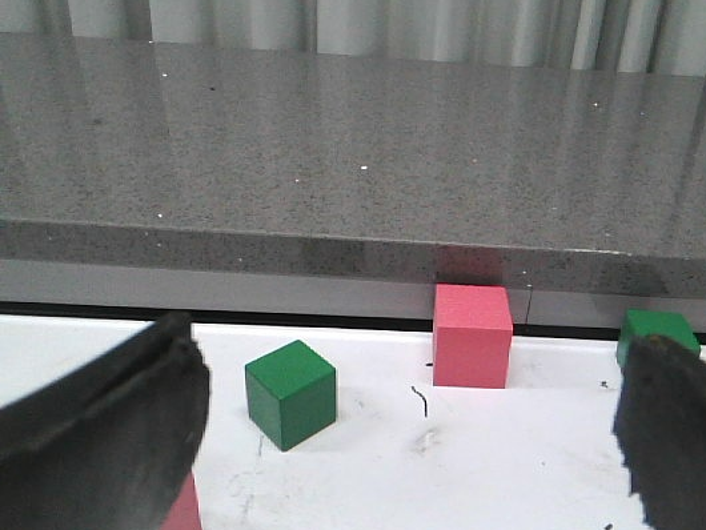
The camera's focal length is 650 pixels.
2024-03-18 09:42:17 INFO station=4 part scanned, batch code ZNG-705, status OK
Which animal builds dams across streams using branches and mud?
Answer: The beaver
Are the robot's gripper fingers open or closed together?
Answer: The gripper fingers are spread open.
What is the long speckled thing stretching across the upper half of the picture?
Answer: It looks like a dark grey speckled countertop or slab.
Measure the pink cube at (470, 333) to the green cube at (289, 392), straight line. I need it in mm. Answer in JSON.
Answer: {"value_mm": 144}
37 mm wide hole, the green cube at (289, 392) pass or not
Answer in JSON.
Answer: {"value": false}
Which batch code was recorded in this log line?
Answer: ZNG-705
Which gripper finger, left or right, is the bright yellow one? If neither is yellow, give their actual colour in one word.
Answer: Black
